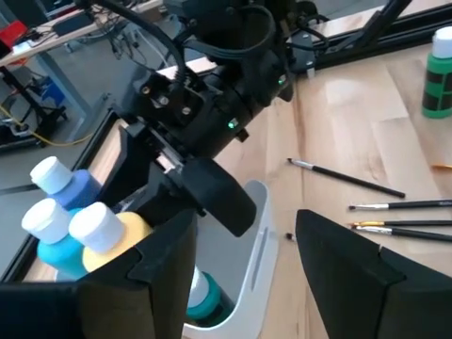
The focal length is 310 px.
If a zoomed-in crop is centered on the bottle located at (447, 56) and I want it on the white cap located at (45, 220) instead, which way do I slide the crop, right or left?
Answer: left
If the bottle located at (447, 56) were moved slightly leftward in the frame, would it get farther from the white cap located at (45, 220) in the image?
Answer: no
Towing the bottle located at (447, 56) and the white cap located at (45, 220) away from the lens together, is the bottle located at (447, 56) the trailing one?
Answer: no
